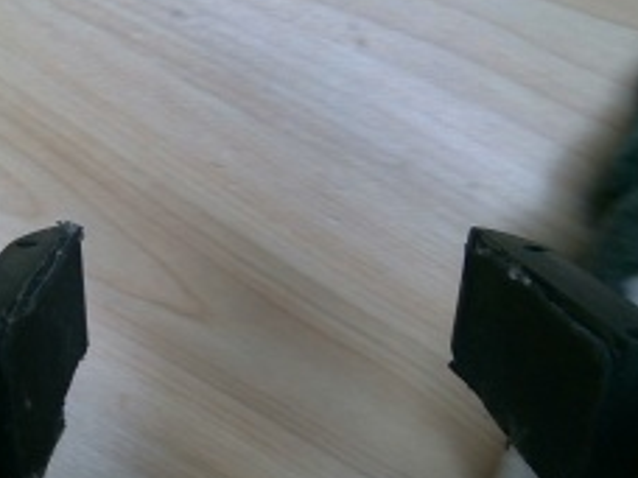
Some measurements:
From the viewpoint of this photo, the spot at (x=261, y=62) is fifteen centimetres away.
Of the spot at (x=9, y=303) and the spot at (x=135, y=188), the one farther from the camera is the spot at (x=135, y=188).
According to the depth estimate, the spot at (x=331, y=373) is fifteen centimetres from the camera.
